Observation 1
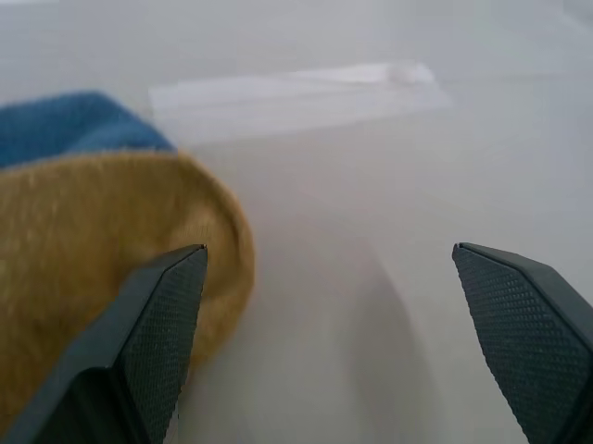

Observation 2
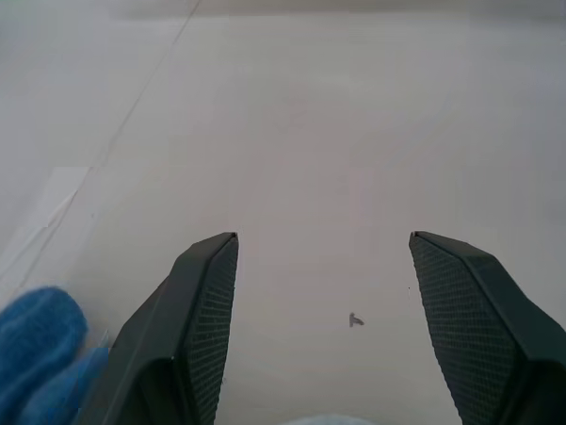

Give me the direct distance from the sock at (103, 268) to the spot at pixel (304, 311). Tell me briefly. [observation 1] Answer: About 6.1 centimeters.
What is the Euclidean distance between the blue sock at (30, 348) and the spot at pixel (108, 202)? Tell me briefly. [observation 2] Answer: I get 11.2 centimeters.
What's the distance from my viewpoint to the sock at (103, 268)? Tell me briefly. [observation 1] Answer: Depth: 9.1 centimeters.
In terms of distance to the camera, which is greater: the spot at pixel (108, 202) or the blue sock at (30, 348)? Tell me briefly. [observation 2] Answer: The spot at pixel (108, 202) sits farther back.
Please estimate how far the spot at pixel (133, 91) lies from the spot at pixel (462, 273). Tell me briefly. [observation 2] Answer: Best guess: 33.5 centimeters.
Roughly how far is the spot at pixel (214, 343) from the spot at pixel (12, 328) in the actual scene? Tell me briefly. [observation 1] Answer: Straight line: 4.9 centimeters.
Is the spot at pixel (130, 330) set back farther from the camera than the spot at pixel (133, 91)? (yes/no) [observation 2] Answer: No.
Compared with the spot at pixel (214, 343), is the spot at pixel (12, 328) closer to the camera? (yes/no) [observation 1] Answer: Yes.
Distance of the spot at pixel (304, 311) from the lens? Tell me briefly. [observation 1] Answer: 11.9 centimeters or so.
